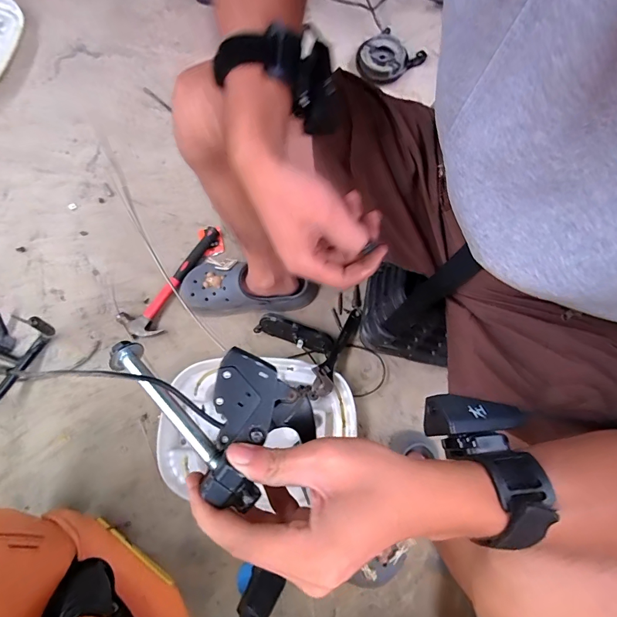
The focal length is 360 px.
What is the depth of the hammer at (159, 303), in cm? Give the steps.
Edge pixels: (222, 238), (129, 334)
True size parallel to the image plane ≈ 28.5 cm
Size in pixels = √((222 - 129)² + (334 - 238)²) = 134 px
Distance = focal length · true size / size in pixels = 360 · 28.5 / 134 = 76.6 cm
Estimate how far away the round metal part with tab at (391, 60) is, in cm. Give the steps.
Edge pixels: (371, 83), (424, 50)
True size parallel to the image plane ≈ 15.1 cm
Size in pixels = √((424 - 371)² + (83 - 50)²) = 62 px
Distance = focal length · true size / size in pixels = 360 · 15.1 / 62 = 87.7 cm
